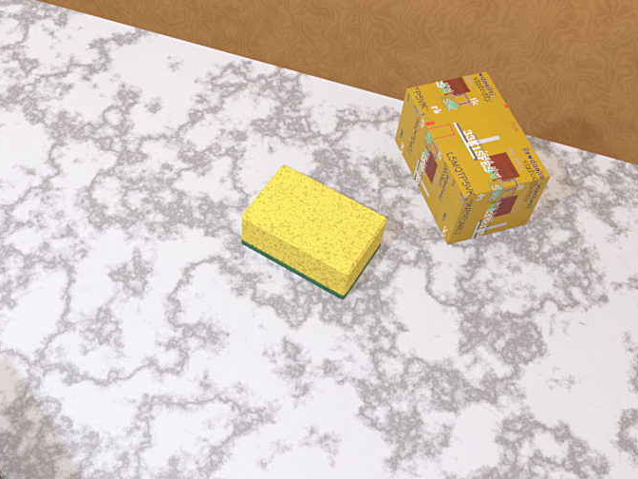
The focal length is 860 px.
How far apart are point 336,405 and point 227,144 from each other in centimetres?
25.7

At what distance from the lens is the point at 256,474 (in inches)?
23.30

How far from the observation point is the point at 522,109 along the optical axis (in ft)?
3.992

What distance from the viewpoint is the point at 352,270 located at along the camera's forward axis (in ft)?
2.115

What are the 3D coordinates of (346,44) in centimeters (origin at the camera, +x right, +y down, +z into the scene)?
(3.8, -27.6, 121.5)

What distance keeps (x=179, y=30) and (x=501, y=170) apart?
0.760 m

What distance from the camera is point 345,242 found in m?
0.654

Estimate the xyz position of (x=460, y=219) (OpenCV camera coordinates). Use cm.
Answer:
(11.2, -1.6, 68.0)

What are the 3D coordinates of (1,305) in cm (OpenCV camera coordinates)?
(-24.2, 5.0, 64.7)

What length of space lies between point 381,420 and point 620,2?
0.664 metres

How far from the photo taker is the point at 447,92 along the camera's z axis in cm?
71.2

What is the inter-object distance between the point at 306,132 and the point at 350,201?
0.381 feet

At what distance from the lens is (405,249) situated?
704 millimetres

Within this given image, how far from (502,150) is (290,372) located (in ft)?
0.791

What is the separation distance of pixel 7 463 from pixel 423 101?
0.419 meters

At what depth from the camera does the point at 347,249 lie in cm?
65.1

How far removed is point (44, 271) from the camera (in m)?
0.666

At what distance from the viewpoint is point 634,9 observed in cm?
103.5
